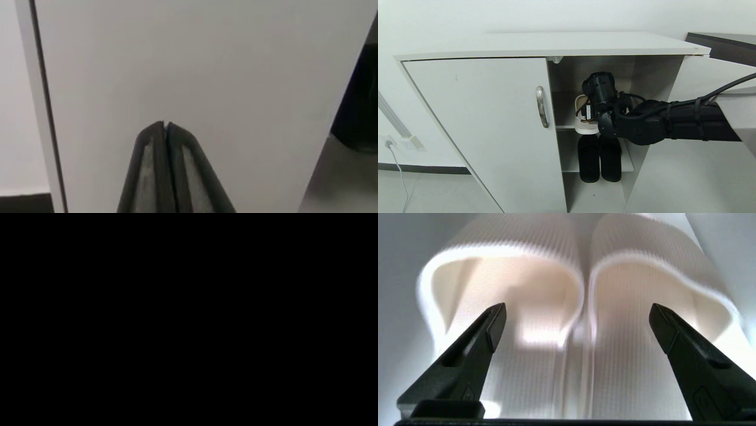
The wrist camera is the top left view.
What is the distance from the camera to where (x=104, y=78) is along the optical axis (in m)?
0.292

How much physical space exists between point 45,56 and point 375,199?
2.019ft

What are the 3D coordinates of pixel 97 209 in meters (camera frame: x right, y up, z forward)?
(-0.087, -0.097, 0.368)

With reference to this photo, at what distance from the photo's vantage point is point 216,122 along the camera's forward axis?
0.343 m

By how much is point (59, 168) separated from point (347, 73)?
0.810 ft

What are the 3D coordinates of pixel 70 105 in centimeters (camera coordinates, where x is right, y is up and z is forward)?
(-8.8, 0.1, 29.7)

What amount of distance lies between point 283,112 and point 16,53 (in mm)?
396

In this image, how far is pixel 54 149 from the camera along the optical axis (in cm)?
31.4

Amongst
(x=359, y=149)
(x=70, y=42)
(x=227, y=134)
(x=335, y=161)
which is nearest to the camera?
(x=70, y=42)

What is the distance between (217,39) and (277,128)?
108 millimetres

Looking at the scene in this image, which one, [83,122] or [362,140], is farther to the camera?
[362,140]

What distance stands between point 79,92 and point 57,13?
6.1 centimetres

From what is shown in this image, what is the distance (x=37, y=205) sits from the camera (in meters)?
0.726

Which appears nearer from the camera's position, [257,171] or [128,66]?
[128,66]

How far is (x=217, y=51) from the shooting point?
30.5 centimetres

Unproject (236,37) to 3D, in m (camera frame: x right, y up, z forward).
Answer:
(0.032, 0.048, 0.303)

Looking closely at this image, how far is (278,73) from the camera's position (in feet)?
1.086

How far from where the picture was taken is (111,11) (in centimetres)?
26.6

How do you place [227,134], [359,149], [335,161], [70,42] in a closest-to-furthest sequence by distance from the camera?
[70,42] → [227,134] → [359,149] → [335,161]

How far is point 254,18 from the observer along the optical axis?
298mm

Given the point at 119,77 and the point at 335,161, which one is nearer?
the point at 119,77

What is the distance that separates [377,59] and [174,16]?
14.41 inches

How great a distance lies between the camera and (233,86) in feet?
1.073
